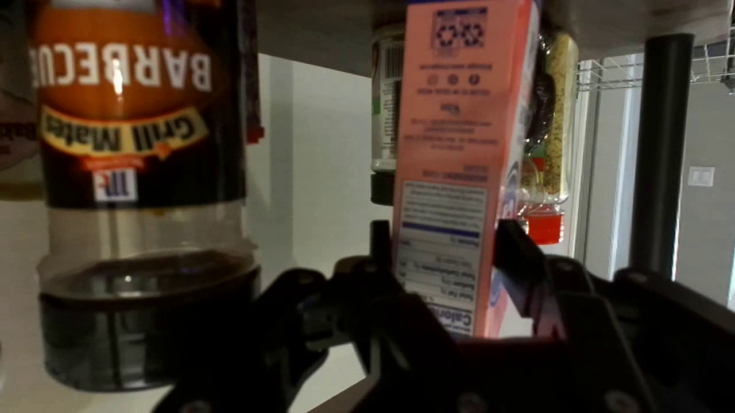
The spice jar @ (557,126) is at a depth of 287 mm.
The direct distance between the barbecue jar @ (138,183) and the spice jar @ (557,126) works out to 269 mm.
Between the barbecue jar @ (138,183) and point (332,182), the one lying at greater depth is point (332,182).
Out of point (164,376) and the sugar box @ (439,137), the one further from the camera is the sugar box @ (439,137).
Of the two, point (613,100) and point (110,343), the farther is point (613,100).
The depth of point (478,315) is 155 mm.
